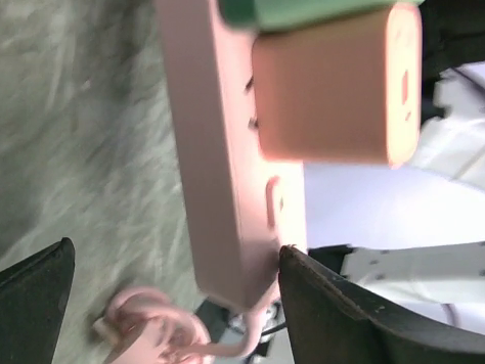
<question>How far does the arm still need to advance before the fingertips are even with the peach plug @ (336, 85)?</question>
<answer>About 1.1 cm.</answer>
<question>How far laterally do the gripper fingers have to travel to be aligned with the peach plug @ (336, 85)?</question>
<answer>Estimate: 4.4 cm right.</answer>
